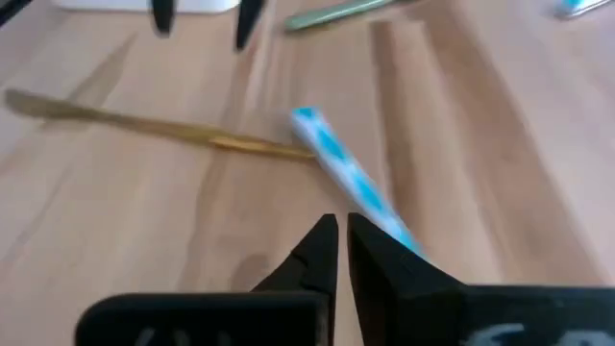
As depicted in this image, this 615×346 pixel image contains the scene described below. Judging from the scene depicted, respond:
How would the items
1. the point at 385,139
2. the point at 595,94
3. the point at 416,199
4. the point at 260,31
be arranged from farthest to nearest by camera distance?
the point at 260,31
the point at 595,94
the point at 385,139
the point at 416,199

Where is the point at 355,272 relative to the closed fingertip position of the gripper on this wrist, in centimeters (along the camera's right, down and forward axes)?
(0.2, 1.0, -1.9)

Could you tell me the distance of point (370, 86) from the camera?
0.21m

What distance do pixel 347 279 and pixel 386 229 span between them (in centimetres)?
2.9

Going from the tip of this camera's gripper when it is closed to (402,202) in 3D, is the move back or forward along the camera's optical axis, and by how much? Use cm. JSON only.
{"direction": "forward", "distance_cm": 4.9}

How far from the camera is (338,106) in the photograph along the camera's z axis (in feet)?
0.66

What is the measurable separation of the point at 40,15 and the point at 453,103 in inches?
13.97

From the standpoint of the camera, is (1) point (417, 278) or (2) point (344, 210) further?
(2) point (344, 210)

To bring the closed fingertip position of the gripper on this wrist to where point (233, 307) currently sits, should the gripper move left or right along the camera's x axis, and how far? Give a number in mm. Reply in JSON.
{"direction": "left", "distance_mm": 19}

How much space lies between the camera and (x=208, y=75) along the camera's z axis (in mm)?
221

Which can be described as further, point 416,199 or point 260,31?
point 260,31

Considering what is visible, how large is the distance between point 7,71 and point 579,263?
374 millimetres

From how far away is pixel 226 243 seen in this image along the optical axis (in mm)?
146

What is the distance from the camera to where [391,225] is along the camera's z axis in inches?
5.67

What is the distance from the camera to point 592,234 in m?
0.15

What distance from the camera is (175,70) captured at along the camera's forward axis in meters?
0.23

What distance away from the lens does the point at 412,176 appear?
167 millimetres

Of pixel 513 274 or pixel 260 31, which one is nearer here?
pixel 513 274

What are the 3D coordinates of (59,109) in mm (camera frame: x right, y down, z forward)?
(-167, -42, 203)

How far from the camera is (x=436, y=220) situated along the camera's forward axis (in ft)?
0.50

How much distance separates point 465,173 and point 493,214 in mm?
26

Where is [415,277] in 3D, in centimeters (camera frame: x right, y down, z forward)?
(2.1, 2.1, 6.3)

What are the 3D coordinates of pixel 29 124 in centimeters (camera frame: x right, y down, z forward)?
(-17.9, -3.1, 19.5)

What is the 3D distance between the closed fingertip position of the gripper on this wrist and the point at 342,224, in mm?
12

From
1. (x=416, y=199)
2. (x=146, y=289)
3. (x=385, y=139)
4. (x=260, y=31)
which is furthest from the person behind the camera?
(x=260, y=31)

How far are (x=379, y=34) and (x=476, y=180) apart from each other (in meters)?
0.15

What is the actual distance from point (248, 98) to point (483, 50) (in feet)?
0.59
